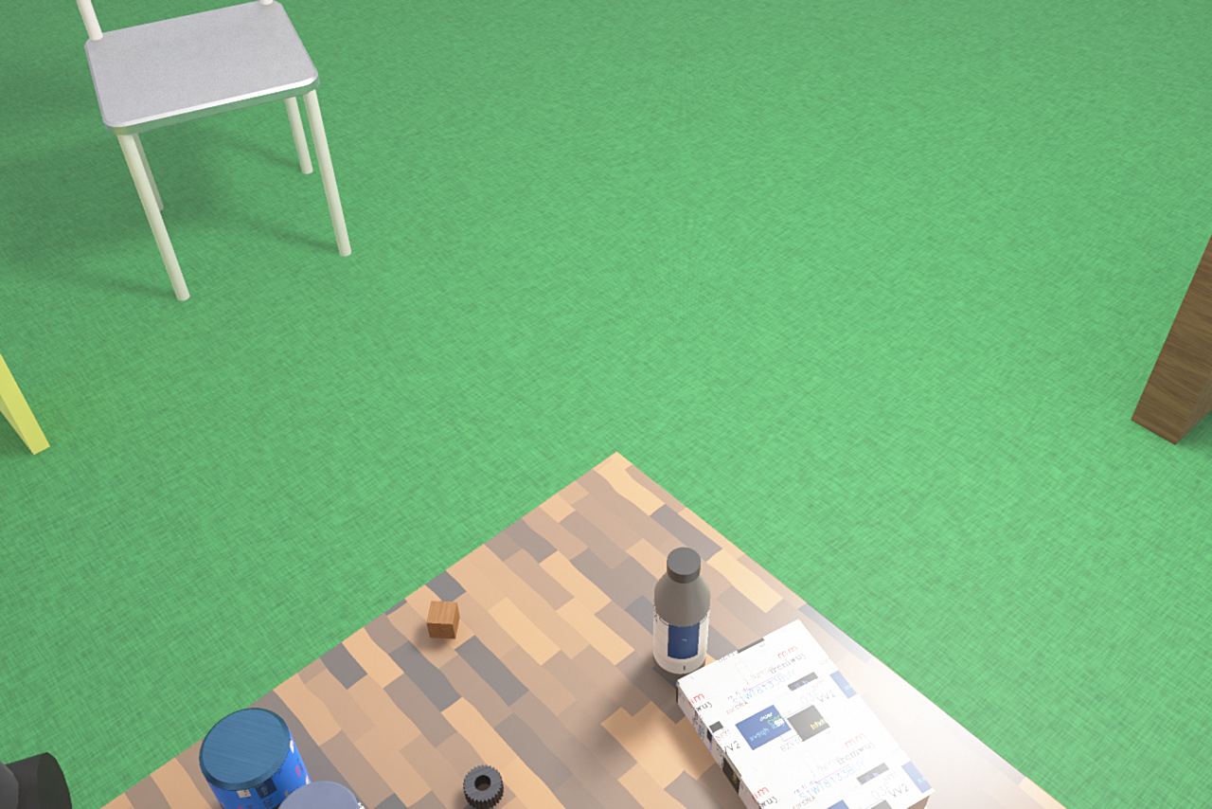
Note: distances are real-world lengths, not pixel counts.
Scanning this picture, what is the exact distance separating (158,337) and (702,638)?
1855 mm

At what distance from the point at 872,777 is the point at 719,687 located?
155 millimetres

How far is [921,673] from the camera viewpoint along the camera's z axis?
6.245 ft

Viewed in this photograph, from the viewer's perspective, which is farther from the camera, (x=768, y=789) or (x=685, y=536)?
(x=685, y=536)

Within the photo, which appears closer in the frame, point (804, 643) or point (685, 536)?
point (804, 643)

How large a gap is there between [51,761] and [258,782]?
0.15 meters

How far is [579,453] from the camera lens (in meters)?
2.27

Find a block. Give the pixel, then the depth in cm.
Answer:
(443, 620), 112.8 cm

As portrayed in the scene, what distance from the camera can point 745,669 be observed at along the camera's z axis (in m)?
1.07

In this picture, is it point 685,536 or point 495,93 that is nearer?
point 685,536

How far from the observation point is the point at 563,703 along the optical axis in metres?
1.09

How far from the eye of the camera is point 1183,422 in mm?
2203

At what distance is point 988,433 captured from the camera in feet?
7.48

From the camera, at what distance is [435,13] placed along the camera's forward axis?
11.739 ft

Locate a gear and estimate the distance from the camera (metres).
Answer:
(487,795), 1.009 metres

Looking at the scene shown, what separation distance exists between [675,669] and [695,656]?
2.6 centimetres

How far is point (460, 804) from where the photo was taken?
3.349ft

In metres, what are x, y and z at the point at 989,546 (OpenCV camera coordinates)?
(0.696, 0.257, 2.085)

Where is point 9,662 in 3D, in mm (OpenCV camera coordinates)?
(-1013, 438, 1953)
